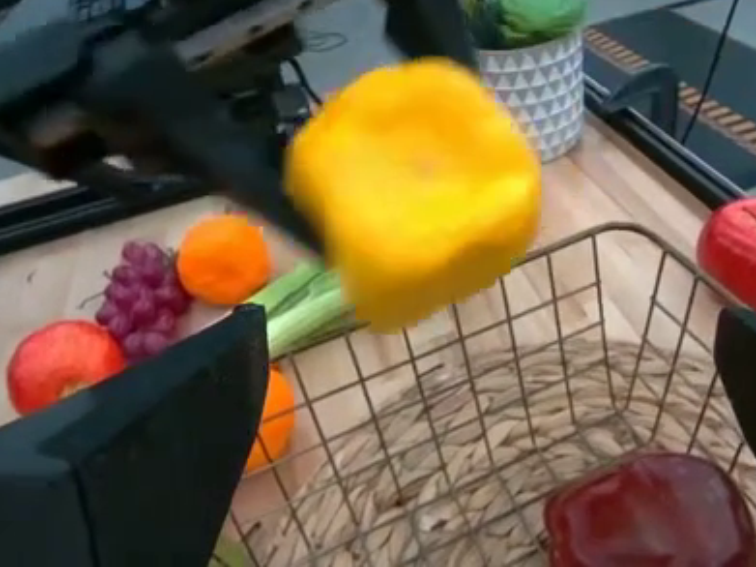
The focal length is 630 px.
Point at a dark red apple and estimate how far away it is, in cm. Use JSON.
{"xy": [652, 519], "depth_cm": 27.2}
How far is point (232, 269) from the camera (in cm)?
50.9
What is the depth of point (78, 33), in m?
0.17
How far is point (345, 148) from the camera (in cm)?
17.8
